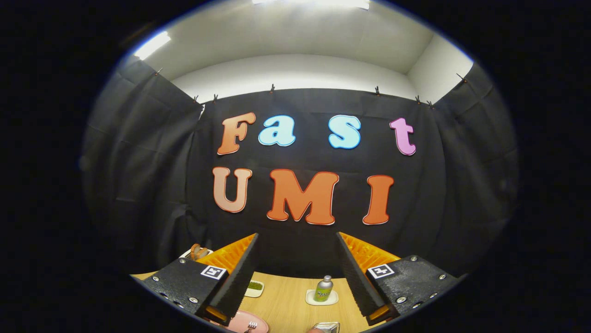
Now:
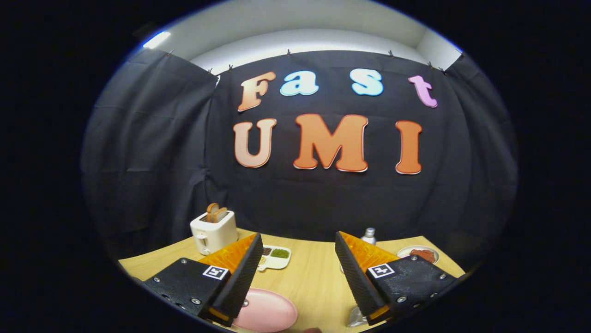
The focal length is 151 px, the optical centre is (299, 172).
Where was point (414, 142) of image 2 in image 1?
[384, 195]
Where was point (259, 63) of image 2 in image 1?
[242, 98]
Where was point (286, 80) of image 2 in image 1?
[265, 126]
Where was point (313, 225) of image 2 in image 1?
[284, 267]
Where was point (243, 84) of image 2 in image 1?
[224, 122]
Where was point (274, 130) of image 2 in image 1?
[249, 181]
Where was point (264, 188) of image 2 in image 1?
[239, 232]
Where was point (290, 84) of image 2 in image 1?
[269, 131]
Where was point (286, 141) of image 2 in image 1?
[260, 193]
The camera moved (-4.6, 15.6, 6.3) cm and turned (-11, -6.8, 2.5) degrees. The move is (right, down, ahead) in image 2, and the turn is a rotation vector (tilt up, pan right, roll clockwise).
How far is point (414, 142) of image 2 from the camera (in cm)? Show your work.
Match in image 1: (384, 195)
Lens distortion: too large to triangulate
Estimated depth ≈ 57.8 cm
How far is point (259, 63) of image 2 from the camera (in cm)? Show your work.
Match in image 1: (242, 98)
Lens distortion: too large to triangulate
Estimated depth ≈ 82.0 cm
